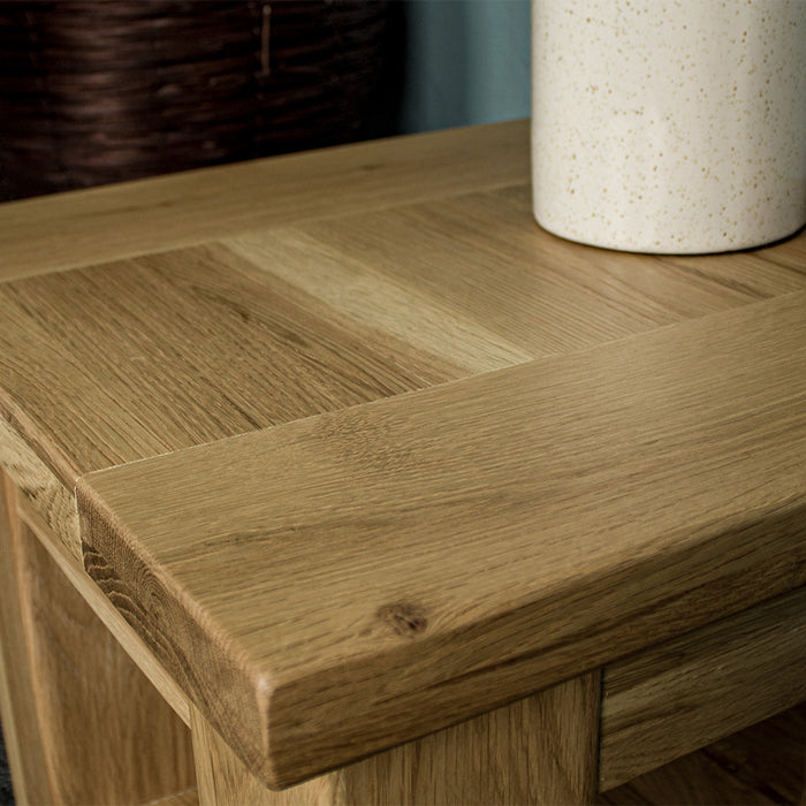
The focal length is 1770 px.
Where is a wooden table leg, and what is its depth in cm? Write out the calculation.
Position in the image: (443, 759)
Endpoints: (202, 787), (595, 742)
Apparent size = sqrt((595 - 202)^2 + (787 - 742)^2) = 396 px
True size ≈ 9.9 cm
Distance = focal length * true size / apparent size = 1770 * 9.9 / 396 = 44.2 cm
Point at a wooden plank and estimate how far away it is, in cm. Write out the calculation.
Position in the image: (105, 611)
Endpoints: (17, 501), (188, 724)
Apparent size = sqrt((188 - 17)^2 + (724 - 501)^2) = 281 px
True size ≈ 9.1 cm
Distance = focal length * true size / apparent size = 1770 * 9.1 / 281 = 57.3 cm
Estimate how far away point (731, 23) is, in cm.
56.6
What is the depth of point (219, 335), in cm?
55.1
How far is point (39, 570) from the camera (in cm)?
65.0
